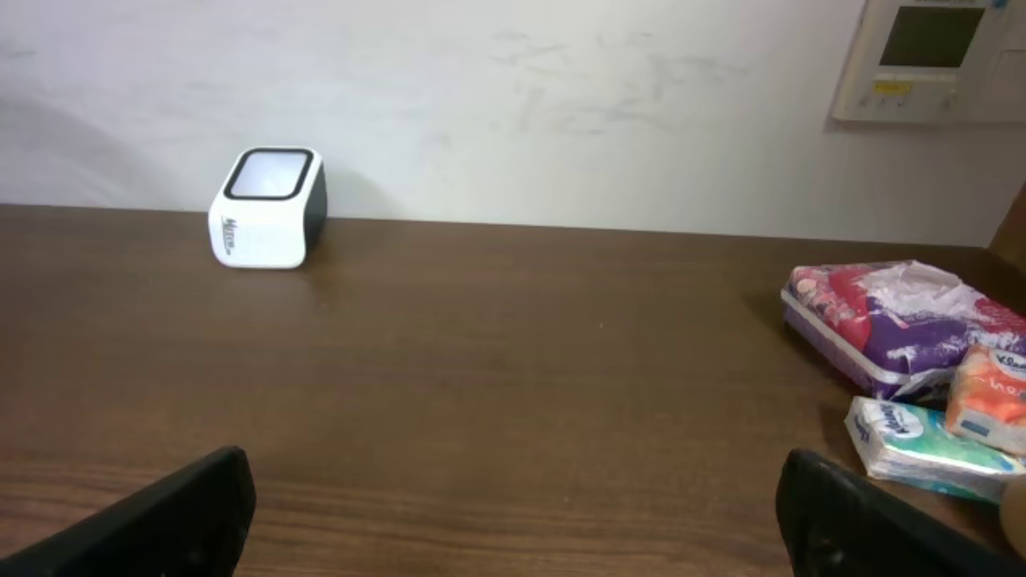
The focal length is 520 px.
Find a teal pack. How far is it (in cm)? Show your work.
Location: (919, 444)
Edge pixels: (925, 490), (942, 416)
Size in pixels = sqrt((942 - 925)^2 + (490 - 416)^2) = 76 px
Actual size ≈ 4.5 cm
Distance = focal length * actual size / size in pixels = 520 * 4.5 / 76 = 30.8 cm
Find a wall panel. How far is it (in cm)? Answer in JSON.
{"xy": [929, 58], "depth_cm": 51.0}
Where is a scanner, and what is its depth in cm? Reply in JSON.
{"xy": [270, 207], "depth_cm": 48.8}
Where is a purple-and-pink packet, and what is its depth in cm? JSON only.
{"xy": [898, 321], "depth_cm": 35.2}
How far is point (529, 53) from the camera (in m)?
0.535
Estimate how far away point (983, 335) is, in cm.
34.0
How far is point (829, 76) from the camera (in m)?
0.532
